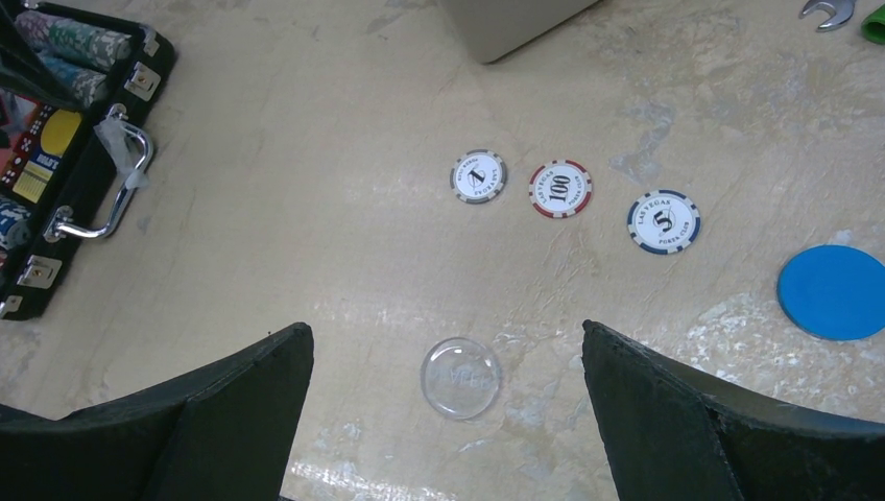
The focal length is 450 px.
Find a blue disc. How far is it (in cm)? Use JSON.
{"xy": [832, 293], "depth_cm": 23.4}
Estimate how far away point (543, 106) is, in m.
0.314
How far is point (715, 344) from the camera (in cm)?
24.8
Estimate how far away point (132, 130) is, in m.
0.411
